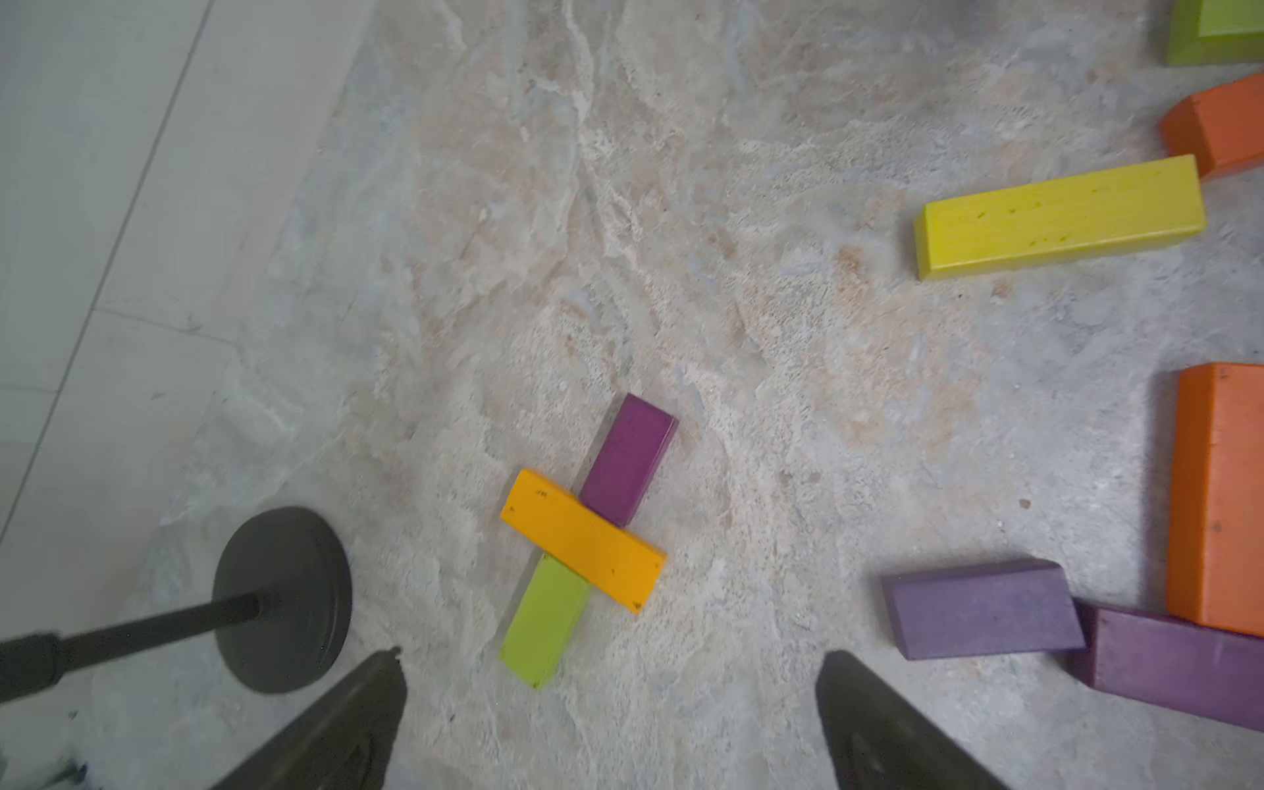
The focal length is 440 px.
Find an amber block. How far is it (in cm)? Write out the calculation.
Pixel: (582, 540)
Opposite edges: (510, 495), (654, 586)
Apparent size = sqrt((654 - 510)^2 + (586 - 495)^2) = 170 px
True size: about 8.8 cm
Distance from the camera = focal length * true size / apparent size = 440 * 8.8 / 170 = 22.8 cm
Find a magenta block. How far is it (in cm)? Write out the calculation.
Pixel: (629, 460)
Opposite edges: (600, 515), (654, 405)
Apparent size = sqrt((654 - 600)^2 + (515 - 405)^2) = 123 px
True size: about 5.9 cm
Distance from the camera = focal length * true size / apparent size = 440 * 5.9 / 123 = 21.1 cm
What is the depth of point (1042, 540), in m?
0.182
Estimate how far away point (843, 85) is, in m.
0.222
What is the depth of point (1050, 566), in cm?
17.1
